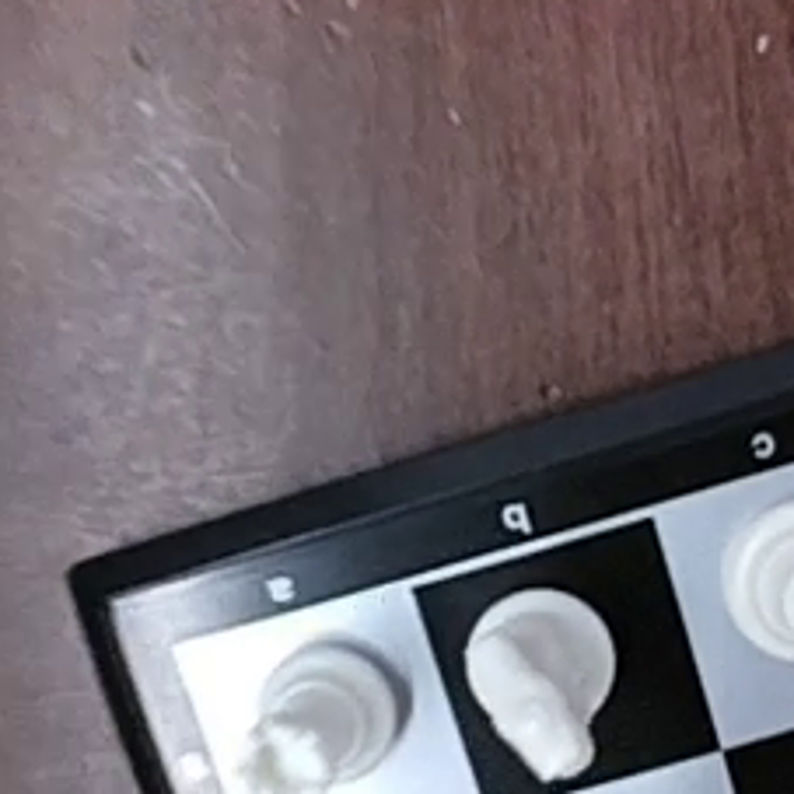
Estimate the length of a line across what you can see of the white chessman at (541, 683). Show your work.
Real size ~ 1.8 cm
Opposite edges: (496, 729), (602, 623)
Size in pixels = sqrt((602 - 496)**2 + (729 - 623)**2) = 150 px
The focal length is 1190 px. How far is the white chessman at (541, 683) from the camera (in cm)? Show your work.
Distance = focal length * real size / size in pixels = 1190 * 1.8 / 150 = 14.3 cm
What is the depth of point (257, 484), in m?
0.16
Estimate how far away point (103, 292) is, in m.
0.16
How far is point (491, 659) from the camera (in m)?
0.13
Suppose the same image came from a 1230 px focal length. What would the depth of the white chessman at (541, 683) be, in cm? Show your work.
Distance = focal length * real size / size in pixels = 1230 * 1.8 / 150 = 14.8 cm
